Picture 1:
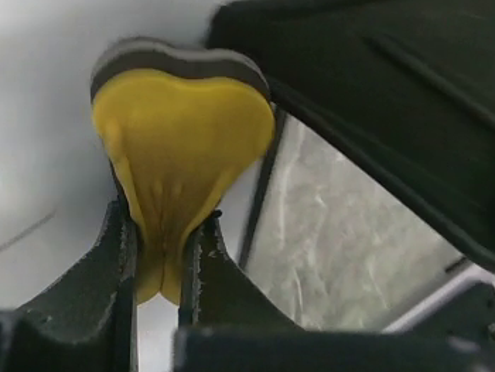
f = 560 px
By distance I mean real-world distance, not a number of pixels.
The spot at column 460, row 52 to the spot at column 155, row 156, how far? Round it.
7 cm.
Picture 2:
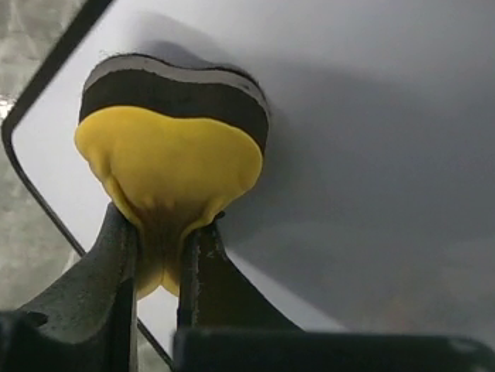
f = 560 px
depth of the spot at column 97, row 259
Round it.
11 cm.
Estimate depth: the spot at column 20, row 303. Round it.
26 cm.
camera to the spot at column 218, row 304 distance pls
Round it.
9 cm.
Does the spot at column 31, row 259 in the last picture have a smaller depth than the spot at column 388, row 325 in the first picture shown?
Yes.
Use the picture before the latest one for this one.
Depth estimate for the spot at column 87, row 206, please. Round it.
14 cm.
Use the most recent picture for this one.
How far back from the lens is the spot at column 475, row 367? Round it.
4 cm.
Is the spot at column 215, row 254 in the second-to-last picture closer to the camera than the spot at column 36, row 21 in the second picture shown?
Yes.
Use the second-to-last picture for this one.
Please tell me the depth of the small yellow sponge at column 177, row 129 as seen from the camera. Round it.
11 cm.
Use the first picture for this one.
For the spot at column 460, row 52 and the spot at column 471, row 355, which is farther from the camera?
The spot at column 460, row 52.
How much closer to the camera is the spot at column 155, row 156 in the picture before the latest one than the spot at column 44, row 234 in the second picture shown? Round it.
13 cm.
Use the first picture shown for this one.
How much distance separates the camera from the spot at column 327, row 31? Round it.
12 cm.
